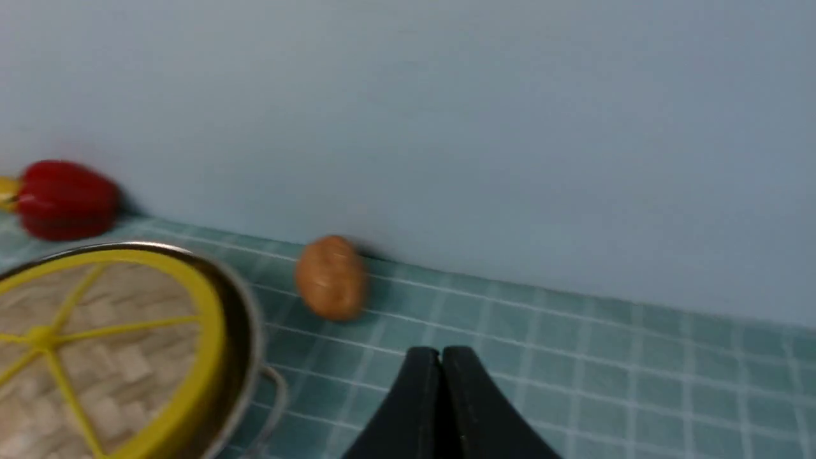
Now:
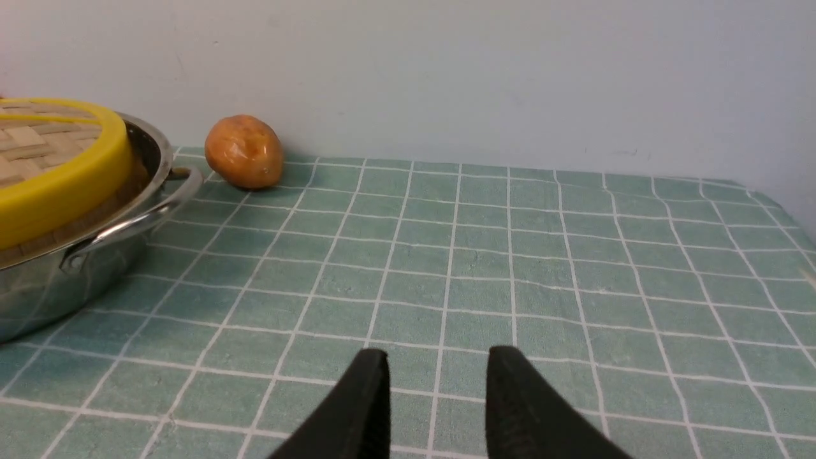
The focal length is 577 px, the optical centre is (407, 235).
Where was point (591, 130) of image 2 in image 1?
[678, 277]
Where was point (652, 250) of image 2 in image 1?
[719, 438]
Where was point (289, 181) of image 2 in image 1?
[367, 300]
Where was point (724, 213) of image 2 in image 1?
[798, 383]
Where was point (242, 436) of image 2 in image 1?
out of view
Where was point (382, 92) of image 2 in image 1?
[465, 222]
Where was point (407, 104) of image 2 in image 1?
[489, 233]
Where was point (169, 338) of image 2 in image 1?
out of view
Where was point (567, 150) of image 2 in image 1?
[648, 288]
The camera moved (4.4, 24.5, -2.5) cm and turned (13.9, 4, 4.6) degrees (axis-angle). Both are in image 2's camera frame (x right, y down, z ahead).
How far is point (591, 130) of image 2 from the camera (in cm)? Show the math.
Same point in image 1: (678, 277)
Lens distortion: small
Without the rotation = (678, 277) rotated by (-13.9, -4, -4.6) degrees = (649, 398)
Shift in y = 398 - 130 = 268 px
Pixels from centre = 398 - 235 = 163 px
Depth = (focal length * move down - pixels from centre * move ahead) / shift = (577 * 24.5 - 163 * (-2.5)) / 268 = (14136.5 - (-407.5)) / 268 = 14544 / 268 = 54.3 cm
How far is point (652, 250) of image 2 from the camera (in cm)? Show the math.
Same point in image 1: (719, 438)
Lens distortion: small
Without the rotation = (719, 438) rotated by (-13.9, -4, -4.6) degrees = (724, 574)
Shift in y = 574 - 250 = 324 px
Pixels from centre = 574 - 235 = 339 px
Depth = (focal length * move down - pixels from centre * move ahead) / shift = (577 * 24.5 - 339 * (-2.5)) / 324 = (14136.5 - (-847.5)) / 324 = 14984 / 324 = 46.2 cm
